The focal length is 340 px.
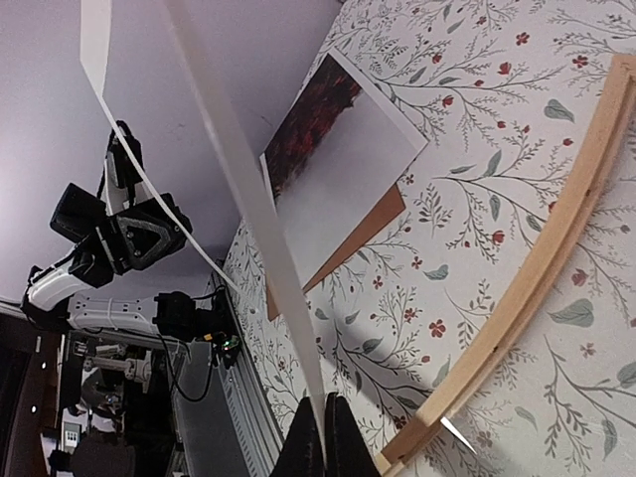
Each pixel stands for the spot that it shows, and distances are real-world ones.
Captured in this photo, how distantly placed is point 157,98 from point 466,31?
604 mm

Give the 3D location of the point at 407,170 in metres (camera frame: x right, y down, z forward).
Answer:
(0.096, -0.072, 0.355)

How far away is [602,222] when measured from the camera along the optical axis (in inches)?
6.91

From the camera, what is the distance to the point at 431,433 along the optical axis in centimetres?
22.6

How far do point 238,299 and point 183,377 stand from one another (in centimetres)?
45.4

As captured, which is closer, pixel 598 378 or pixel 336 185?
pixel 598 378

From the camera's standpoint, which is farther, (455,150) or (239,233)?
(239,233)

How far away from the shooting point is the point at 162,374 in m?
1.293

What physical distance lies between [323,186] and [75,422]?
398.5 cm

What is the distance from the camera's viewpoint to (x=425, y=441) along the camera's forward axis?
9.00 inches

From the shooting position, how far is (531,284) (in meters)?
0.192

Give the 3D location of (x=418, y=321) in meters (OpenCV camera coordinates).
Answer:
(0.090, 0.077, 0.294)

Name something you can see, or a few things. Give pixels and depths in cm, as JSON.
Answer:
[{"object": "mat", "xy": [462, 268], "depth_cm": 27.0}]

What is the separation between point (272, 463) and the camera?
42.1 centimetres

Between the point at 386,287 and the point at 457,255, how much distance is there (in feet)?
0.295

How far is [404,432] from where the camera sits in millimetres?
240

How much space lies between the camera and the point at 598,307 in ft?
0.545

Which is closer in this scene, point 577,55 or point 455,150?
point 577,55
